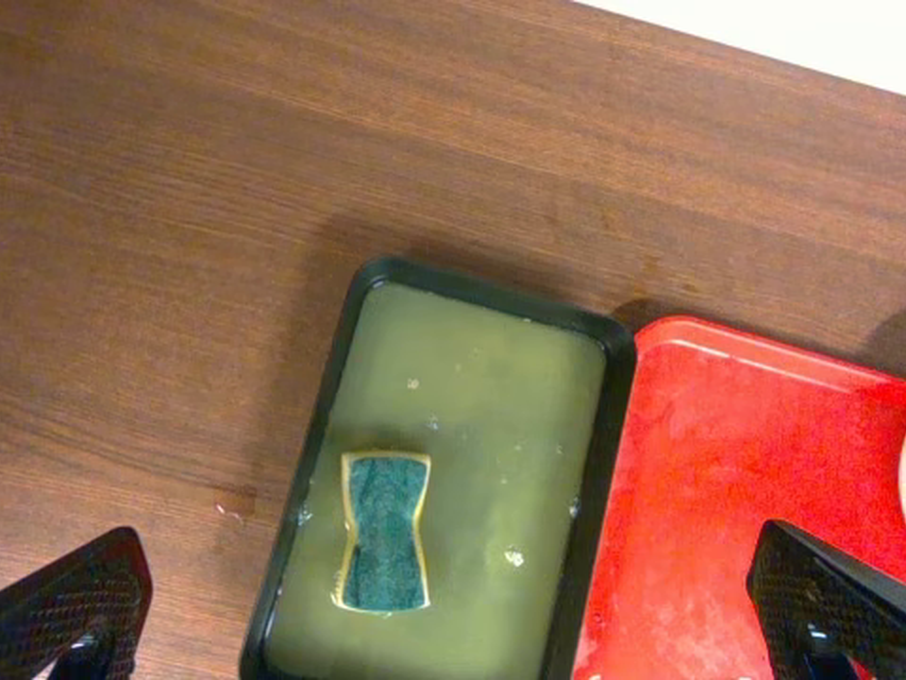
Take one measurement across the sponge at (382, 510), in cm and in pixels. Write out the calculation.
Actual size ≈ 9.2 cm
Opposite edges: (382, 452), (382, 611)
Size in the image = 611 - 452 = 159 px
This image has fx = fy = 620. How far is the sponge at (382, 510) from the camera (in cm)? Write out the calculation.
Distance from the camera = focal length · actual size / size in the image = 620 · 9.2 / 159 = 35.9 cm
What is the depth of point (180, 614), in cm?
37.2
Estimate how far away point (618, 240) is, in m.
0.45
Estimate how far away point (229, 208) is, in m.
0.42
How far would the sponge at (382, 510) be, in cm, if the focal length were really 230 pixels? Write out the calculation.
Distance from the camera = focal length · actual size / size in the image = 230 · 9.2 / 159 = 13.3 cm
